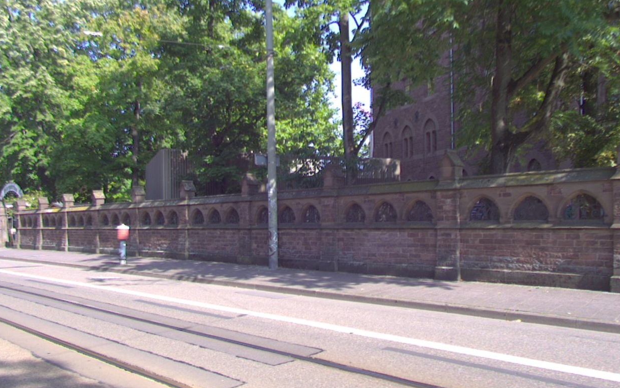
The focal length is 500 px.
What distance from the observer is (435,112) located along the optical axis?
116 ft

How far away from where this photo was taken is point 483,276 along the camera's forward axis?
35.2ft

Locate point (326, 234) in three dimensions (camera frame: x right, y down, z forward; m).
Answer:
(0.46, 1.06, 13.59)

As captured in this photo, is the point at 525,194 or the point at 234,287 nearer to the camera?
the point at 525,194

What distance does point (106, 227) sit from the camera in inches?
884

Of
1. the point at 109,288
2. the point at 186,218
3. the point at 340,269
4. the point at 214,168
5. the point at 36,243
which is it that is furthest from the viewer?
the point at 36,243

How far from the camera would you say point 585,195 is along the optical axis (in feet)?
31.6

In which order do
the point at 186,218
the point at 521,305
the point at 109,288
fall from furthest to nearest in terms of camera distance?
the point at 186,218
the point at 109,288
the point at 521,305

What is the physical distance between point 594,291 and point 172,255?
14088mm

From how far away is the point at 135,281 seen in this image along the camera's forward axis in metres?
13.6

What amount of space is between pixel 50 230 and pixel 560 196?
2523cm

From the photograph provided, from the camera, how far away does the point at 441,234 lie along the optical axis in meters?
11.3

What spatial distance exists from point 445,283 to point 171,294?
5.80 meters

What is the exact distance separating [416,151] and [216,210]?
23160 millimetres

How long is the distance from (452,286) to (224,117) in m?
14.5

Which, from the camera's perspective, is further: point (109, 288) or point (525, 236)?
point (109, 288)

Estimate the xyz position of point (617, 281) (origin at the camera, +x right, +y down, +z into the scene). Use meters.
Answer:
(5.49, 1.52, 8.95)

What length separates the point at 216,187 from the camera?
2187 cm

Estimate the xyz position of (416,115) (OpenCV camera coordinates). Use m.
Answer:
(7.88, -5.61, 37.37)

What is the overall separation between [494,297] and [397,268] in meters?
3.50

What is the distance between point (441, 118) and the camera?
114ft

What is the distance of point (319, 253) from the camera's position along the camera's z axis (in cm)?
1386

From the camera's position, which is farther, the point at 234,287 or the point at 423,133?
the point at 423,133
